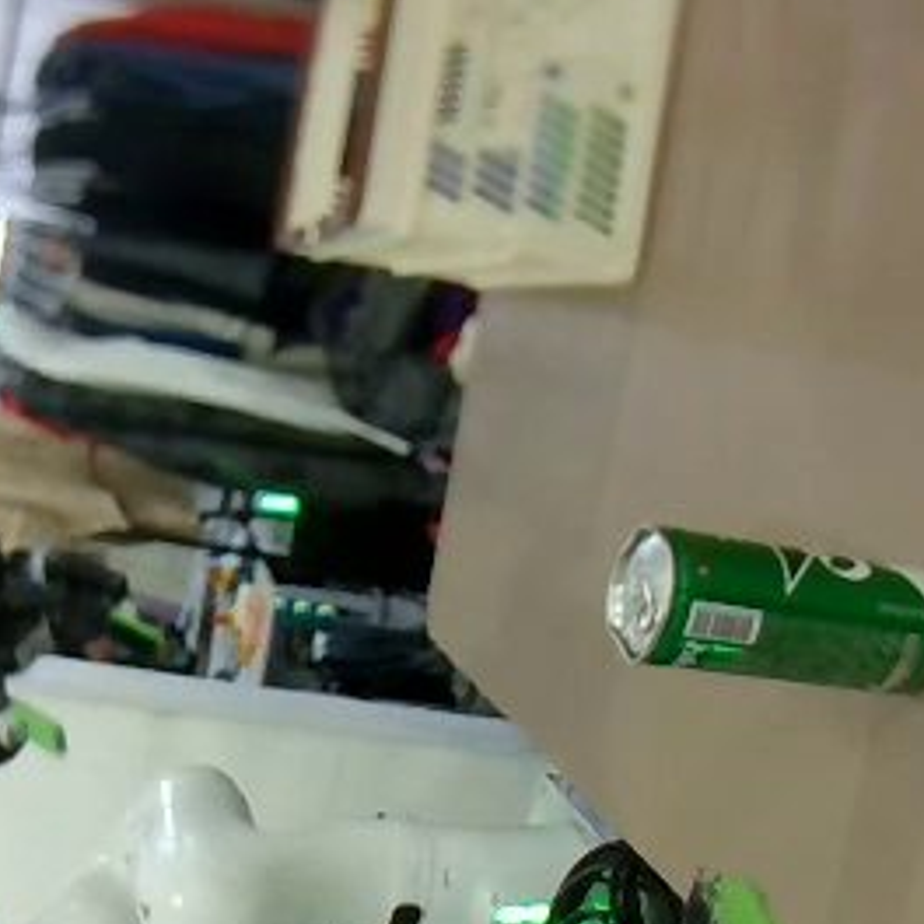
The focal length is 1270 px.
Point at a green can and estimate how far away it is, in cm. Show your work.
Pixel: (694, 603)
Edges: (769, 678), (785, 546)
Apparent span = √((785 − 769)² + (678 − 546)²) = 133 px
Real span ≈ 4.9 cm
Distance from the camera = focal length × real span / apparent span = 1270 × 4.9 / 133 = 46.8 cm
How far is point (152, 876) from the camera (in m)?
0.951
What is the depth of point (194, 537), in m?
2.154
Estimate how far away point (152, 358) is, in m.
1.988
